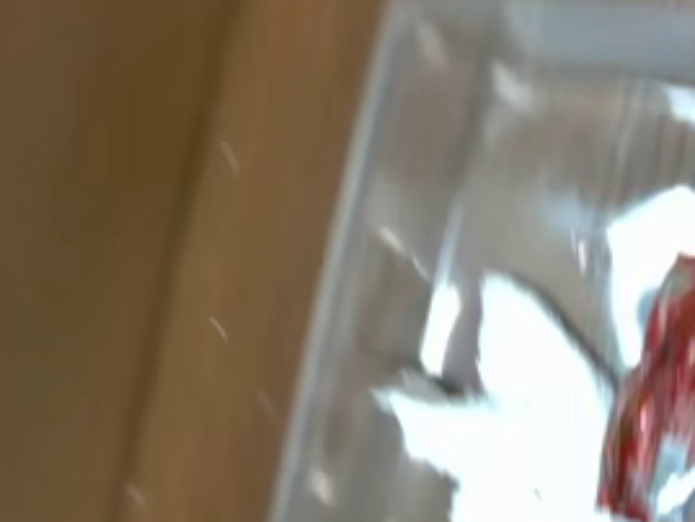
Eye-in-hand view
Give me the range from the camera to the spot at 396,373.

44.5 cm

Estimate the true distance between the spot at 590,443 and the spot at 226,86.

31.0 cm

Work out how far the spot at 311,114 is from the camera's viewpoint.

50.5 cm

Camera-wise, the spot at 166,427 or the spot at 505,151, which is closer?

the spot at 505,151

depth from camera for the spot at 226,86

53.9 cm

